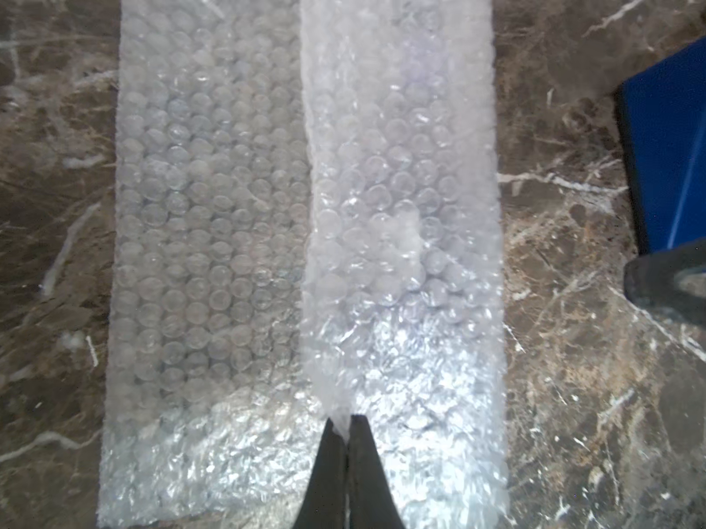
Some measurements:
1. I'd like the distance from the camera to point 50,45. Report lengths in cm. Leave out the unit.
12.6
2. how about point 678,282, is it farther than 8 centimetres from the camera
Yes.
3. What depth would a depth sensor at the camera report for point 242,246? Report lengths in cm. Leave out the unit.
14.4
